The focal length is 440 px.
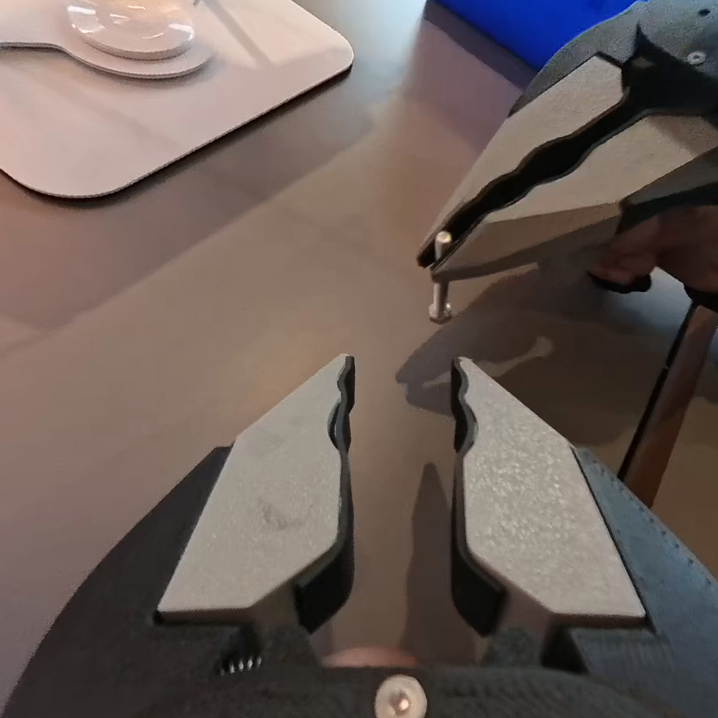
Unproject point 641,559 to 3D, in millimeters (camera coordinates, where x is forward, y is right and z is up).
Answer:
(63, 46, -33)

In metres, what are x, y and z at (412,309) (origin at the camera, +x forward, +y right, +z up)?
(0.223, 0.029, 0.023)

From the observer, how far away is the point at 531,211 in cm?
14.7

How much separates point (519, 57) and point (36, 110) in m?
0.336

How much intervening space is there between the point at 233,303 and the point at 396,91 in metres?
0.206

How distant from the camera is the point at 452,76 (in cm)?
33.7

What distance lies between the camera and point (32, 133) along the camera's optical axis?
23.6 cm

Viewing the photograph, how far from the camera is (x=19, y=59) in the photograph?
0.260 m

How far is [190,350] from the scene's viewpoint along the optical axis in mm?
194

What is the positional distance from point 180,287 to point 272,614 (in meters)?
0.174

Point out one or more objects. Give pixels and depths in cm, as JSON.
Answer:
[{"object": "bolt", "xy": [439, 294], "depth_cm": 18.0}, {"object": "flat base plate", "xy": [70, 105], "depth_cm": 25.0}]

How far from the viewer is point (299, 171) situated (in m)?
0.260

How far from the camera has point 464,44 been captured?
0.364m

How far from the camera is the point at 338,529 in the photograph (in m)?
0.073
